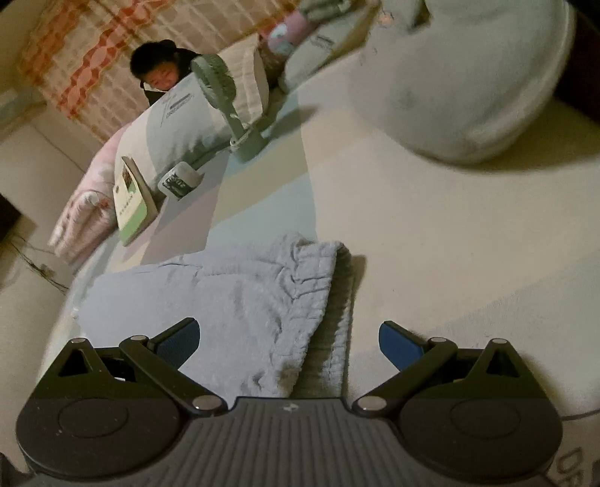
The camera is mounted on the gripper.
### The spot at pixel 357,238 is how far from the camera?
21.7 cm

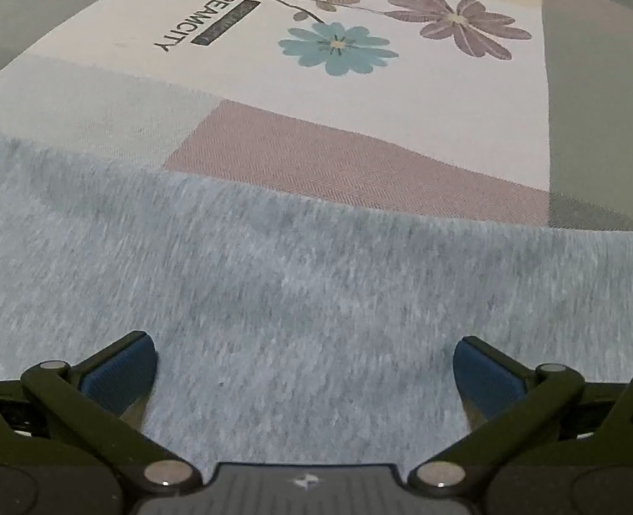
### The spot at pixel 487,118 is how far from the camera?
23.0 cm

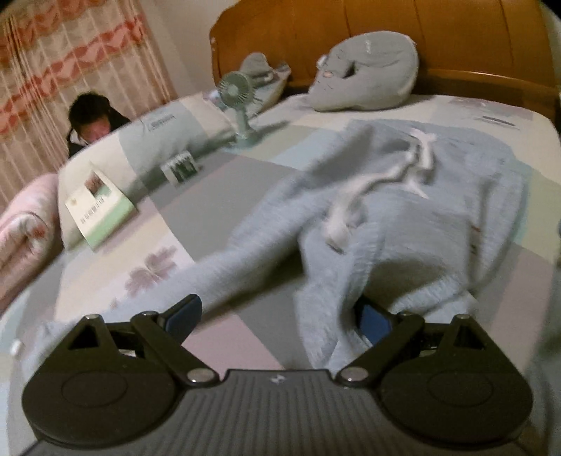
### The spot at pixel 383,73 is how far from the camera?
51.4 cm

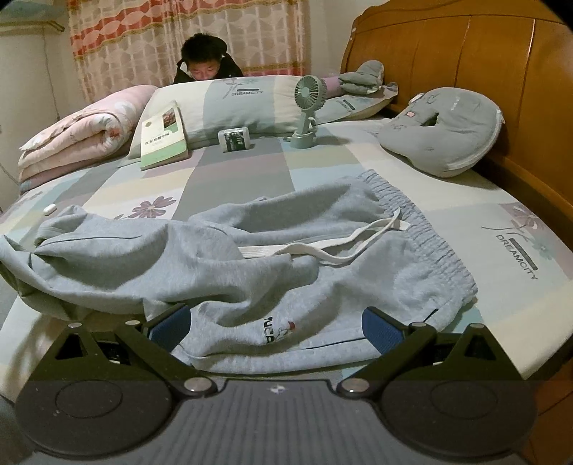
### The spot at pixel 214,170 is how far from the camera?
63.8 cm

